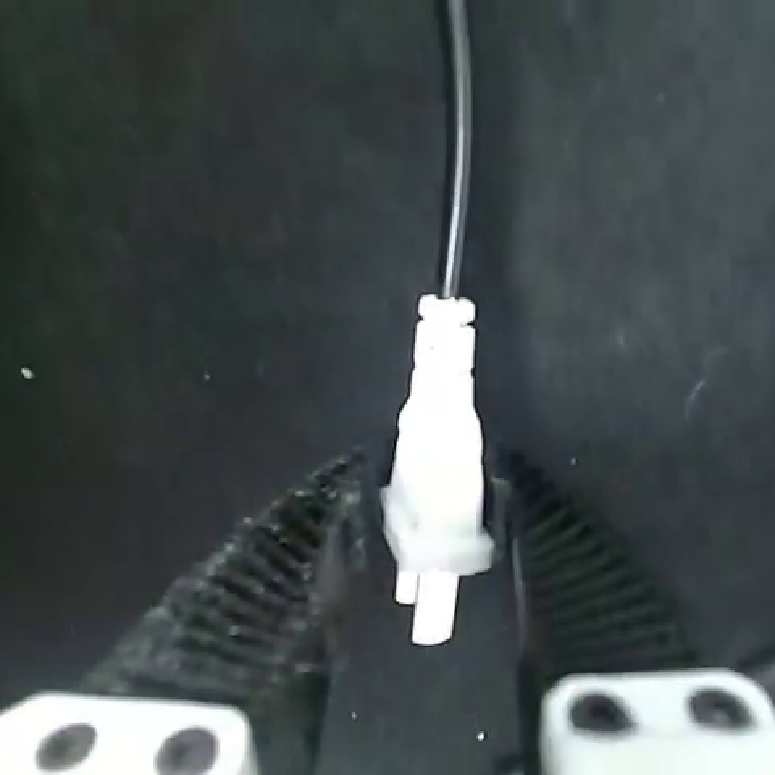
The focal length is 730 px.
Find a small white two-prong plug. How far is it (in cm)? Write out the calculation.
Pixel: (438, 412)
Opposite edges: (391, 473), (483, 465)
Size in the image = sqrt((483 - 391)^2 + (473 - 465)^2) = 92 px
Real size ≈ 1.5 cm
Distance = focal length * real size / size in the image = 730 * 1.5 / 92 = 11.9 cm
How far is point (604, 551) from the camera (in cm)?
10.2
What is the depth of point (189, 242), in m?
0.118
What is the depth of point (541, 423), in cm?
12.6
